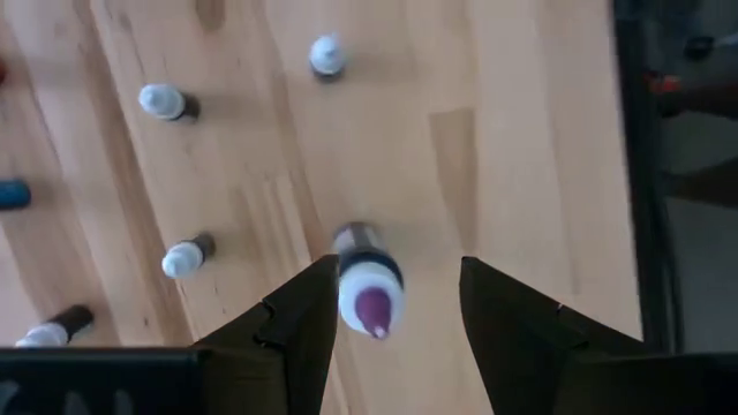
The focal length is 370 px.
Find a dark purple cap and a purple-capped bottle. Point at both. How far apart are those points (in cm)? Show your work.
Dark purple cap: pixel (373, 299), depth ≈ 14.7 cm
Purple-capped bottle: pixel (370, 276), depth ≈ 15.4 cm
Gap in the image plane ≈ 0.8 cm
Depth gap = 15.4 − 14.7 = 0.7 cm
Distance = √(gap in the image plane² + depth gap²) = √(0.8² + 0.7²) = 1.1 cm
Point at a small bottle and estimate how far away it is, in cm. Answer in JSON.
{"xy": [186, 257], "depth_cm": 20.1}
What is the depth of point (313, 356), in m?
0.075
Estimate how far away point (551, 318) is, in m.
0.068
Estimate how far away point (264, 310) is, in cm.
7.0
